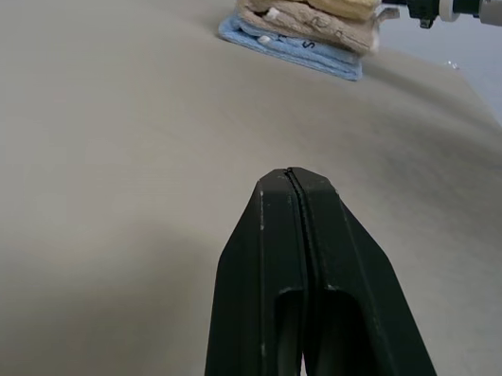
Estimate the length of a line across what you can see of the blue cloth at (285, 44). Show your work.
Physical size ≈ 15.8 cm
Endpoints: (221, 23), (361, 70)
Apparent size = √((361 - 221)² + (70 - 23)²) = 148 px
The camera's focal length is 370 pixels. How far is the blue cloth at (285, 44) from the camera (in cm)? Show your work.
Depth = focal length · physical size / apparent size = 370 · 15.8 / 148 = 39.5 cm
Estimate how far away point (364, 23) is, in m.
0.37
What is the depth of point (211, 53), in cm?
35.7
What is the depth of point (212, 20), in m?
0.46
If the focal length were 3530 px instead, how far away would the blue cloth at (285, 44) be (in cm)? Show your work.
Depth = focal length · physical size / apparent size = 3530 · 15.8 / 148 = 376.9 cm
